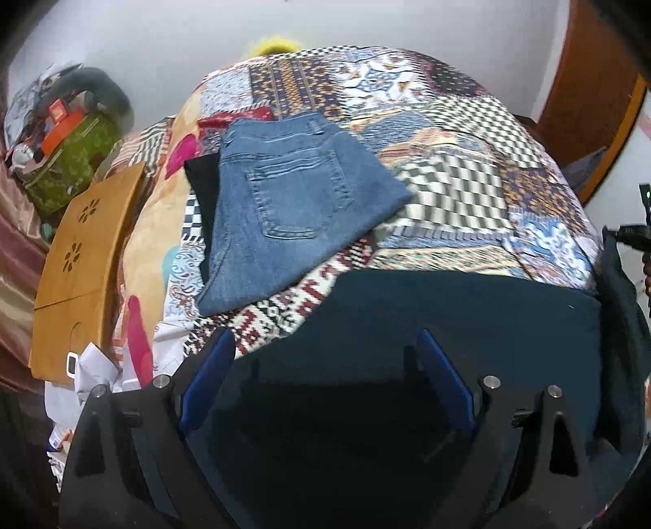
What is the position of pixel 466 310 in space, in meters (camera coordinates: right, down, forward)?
(0.094, 0.032, 0.148)

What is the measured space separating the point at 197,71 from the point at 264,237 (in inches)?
51.54

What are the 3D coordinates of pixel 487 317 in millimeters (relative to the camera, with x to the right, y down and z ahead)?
(109, 37, 141)

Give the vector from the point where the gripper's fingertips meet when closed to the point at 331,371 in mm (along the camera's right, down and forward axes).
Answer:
(4, 30, 10)

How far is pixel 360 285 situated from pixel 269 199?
18.0 centimetres

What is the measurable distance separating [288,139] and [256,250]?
0.634 ft

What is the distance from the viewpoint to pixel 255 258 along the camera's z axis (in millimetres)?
264

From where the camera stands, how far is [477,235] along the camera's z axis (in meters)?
0.236

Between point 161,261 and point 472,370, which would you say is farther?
point 161,261

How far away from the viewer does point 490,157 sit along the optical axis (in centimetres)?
27.1

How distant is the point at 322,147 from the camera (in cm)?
33.3

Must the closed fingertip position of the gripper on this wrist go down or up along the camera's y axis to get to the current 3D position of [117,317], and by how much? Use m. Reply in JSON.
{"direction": "down", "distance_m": 0.060}

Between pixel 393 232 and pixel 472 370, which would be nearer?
pixel 472 370

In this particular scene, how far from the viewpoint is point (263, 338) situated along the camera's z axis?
23.8 cm

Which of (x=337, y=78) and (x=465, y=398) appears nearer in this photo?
(x=465, y=398)

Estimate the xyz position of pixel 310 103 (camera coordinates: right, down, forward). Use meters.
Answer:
(-0.033, -0.330, 0.444)

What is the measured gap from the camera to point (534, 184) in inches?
12.85

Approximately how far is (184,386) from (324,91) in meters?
0.568

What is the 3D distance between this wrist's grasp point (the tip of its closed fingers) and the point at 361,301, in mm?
43

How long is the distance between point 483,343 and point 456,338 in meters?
0.019

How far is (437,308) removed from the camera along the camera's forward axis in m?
0.153

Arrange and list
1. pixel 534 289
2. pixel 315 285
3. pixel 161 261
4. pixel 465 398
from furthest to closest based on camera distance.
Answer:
1. pixel 161 261
2. pixel 315 285
3. pixel 534 289
4. pixel 465 398

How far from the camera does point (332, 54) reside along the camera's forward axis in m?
0.484

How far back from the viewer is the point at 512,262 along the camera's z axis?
0.676 feet

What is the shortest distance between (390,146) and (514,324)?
275 millimetres

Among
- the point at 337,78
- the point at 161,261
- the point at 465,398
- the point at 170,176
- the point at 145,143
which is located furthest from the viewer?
the point at 145,143

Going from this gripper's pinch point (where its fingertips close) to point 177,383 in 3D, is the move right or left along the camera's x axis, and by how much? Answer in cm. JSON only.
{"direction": "left", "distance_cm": 5.1}
